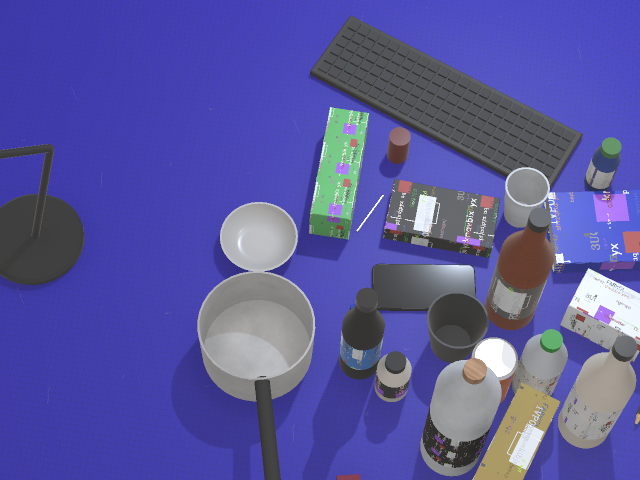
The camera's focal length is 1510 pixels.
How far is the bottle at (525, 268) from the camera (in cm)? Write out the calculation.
Actual span ≈ 7.3 cm
Edges: (498, 260), (547, 276)
Span in the image = √((547 − 498)² + (276 − 260)²) = 52 px
Depth = focal length × actual span / span in the image = 1510 × 7.3 / 52 = 212.0 cm
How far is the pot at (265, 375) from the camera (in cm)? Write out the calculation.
Actual span ≈ 13.9 cm
Edges: (206, 368), (300, 380)
Span in the image = √((300 − 206)² + (380 − 368)²) = 95 px
Depth = focal length × actual span / span in the image = 1510 × 13.9 / 95 = 220.9 cm
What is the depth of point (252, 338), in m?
2.260
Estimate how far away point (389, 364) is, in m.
2.143
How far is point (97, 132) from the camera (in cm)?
241.6
